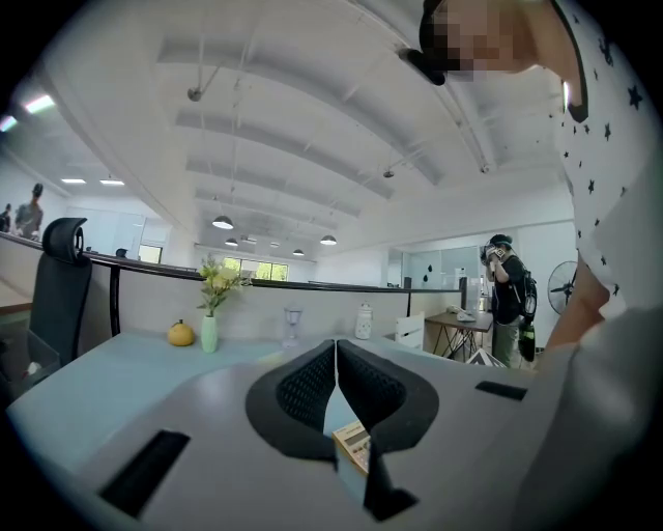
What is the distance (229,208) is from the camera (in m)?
4.889

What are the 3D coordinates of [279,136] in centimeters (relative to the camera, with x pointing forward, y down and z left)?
(254.4, -254.6, 105.3)

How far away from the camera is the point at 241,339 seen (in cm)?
56.3

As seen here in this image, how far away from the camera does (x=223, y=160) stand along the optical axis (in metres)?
2.969

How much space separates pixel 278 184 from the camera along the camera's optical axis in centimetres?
403.3

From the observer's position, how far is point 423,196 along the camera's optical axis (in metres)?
3.586

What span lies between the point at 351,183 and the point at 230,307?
413.7 cm

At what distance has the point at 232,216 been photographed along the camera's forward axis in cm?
510.1

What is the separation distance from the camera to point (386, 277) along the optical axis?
4.704 meters

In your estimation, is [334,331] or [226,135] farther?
[226,135]

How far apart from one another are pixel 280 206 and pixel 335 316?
5174 mm

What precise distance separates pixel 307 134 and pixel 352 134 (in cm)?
87.5

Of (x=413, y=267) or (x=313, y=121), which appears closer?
(x=313, y=121)

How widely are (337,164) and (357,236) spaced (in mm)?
2622

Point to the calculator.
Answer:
[353,446]

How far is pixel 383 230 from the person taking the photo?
456.5 cm

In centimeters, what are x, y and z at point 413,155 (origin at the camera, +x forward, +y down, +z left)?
(242.8, -206.1, -156.4)

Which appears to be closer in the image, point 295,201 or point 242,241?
point 295,201
